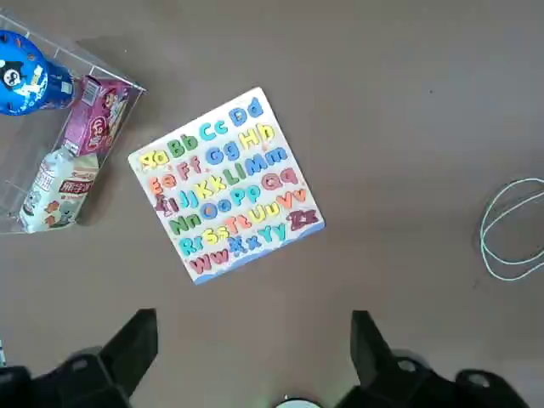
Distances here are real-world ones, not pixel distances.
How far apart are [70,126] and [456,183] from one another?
707 millimetres

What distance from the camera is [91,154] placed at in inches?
23.55

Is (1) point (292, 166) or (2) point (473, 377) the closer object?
(2) point (473, 377)

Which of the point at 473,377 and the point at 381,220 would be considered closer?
the point at 473,377

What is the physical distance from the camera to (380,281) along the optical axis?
0.682 m

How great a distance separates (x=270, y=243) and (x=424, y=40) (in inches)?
18.78

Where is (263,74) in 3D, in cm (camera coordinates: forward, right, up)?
(61.6, -1.8, 25.2)

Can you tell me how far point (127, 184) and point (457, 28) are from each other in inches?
27.22

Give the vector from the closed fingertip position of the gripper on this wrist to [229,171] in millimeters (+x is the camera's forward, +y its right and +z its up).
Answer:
(491, -79, 124)

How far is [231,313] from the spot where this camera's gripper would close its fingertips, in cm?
58.3

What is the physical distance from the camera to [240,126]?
63.2cm

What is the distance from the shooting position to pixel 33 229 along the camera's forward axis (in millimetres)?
562

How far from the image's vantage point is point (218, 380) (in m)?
0.738

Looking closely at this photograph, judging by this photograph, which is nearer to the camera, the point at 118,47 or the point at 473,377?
the point at 473,377

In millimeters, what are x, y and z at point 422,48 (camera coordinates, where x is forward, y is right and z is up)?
(599, 274, 295)

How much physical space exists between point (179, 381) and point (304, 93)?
2.222 ft

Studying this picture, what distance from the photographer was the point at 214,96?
0.626 metres

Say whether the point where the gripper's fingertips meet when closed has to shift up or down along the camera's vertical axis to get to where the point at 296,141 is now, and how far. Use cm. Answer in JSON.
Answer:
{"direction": "up", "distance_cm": 18.0}

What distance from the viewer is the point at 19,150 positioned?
2.132 ft

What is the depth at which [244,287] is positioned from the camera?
0.694 metres

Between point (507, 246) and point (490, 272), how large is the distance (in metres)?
0.060

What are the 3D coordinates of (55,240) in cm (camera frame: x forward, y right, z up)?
(69.1, -46.0, -6.6)

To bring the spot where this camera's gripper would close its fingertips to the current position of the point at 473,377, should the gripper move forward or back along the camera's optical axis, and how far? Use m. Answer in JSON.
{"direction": "back", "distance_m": 0.066}

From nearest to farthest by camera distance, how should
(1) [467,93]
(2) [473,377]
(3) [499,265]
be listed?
(2) [473,377] → (1) [467,93] → (3) [499,265]

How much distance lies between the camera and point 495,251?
0.661 meters

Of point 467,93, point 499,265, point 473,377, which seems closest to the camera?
point 473,377

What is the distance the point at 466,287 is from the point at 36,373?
38.20 inches
